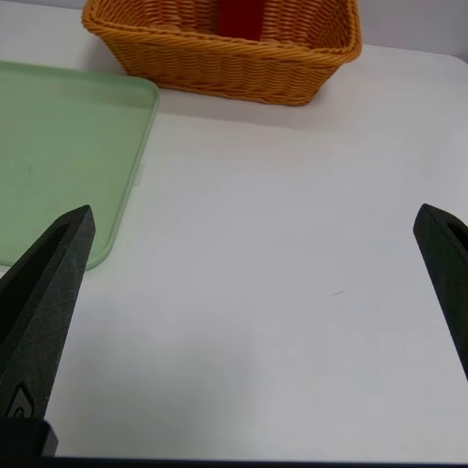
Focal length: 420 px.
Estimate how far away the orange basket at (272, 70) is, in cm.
44.2
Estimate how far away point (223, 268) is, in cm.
36.6
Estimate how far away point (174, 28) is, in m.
0.57
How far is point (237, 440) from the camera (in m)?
0.29
